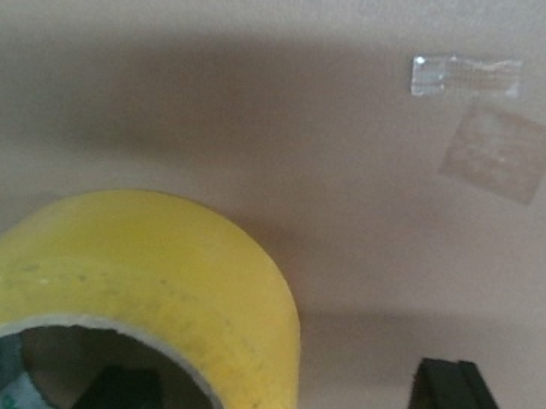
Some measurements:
* **the point at <221, 319> range from camera (cm):** 12.8
* **est. distance the point at <348, 84> to the point at <221, 319> (cm):** 7.6
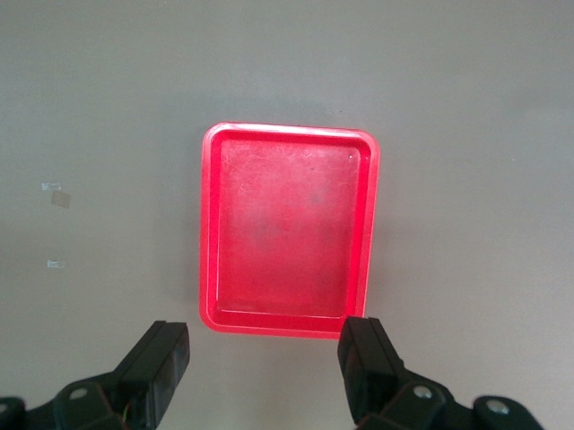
* **the point at <148, 122> range from camera (cm):** 54.5
* **est. distance the point at <517, 29> to the point at <148, 122> (cm):** 57.9
